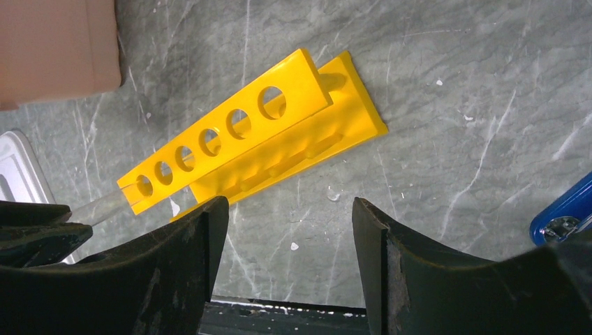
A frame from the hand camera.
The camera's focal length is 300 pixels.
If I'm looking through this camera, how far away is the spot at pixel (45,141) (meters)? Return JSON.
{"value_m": 0.497}
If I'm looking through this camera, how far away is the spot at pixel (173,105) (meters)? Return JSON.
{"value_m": 0.359}
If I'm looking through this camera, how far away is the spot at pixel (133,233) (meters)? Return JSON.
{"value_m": 0.458}
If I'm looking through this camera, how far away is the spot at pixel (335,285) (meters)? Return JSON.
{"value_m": 0.326}
